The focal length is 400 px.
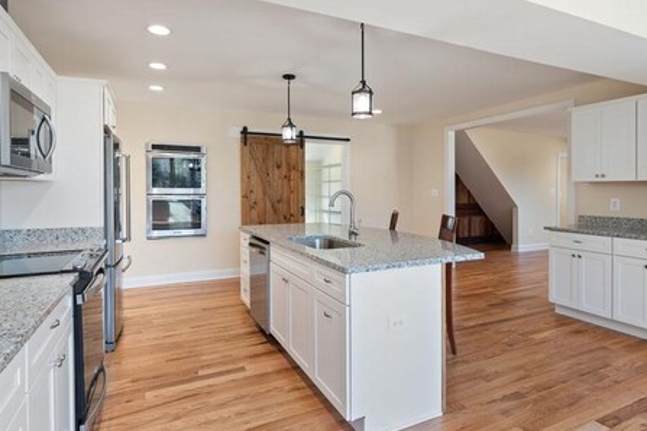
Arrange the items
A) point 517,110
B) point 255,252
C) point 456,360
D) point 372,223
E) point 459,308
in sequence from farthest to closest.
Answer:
1. point 372,223
2. point 517,110
3. point 459,308
4. point 255,252
5. point 456,360

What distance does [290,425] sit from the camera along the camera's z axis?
2.22 meters

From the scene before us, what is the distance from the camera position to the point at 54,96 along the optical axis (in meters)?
2.80

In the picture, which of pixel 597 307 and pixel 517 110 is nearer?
pixel 597 307

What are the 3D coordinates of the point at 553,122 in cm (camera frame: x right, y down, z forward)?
(382, -155, 643)

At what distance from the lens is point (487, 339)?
3.40 m

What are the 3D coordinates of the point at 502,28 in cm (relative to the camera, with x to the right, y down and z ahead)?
(98, -102, 210)

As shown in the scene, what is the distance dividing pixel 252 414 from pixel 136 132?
13.7 feet

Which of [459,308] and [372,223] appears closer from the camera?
[459,308]

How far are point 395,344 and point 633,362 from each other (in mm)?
2070

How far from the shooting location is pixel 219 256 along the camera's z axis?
19.0 ft

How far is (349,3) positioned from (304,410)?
86.8 inches

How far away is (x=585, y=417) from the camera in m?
2.23

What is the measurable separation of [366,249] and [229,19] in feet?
6.01

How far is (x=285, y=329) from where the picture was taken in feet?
9.60

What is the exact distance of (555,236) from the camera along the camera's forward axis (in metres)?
3.97

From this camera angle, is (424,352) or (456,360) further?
(456,360)

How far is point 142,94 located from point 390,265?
164 inches

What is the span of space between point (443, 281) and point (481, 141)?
5831mm

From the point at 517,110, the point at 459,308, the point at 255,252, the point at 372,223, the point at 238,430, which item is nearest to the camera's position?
the point at 238,430

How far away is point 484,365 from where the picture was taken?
114 inches

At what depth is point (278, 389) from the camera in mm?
2617

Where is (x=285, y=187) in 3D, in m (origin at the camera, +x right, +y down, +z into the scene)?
(-0.56, -0.44, 6.12)
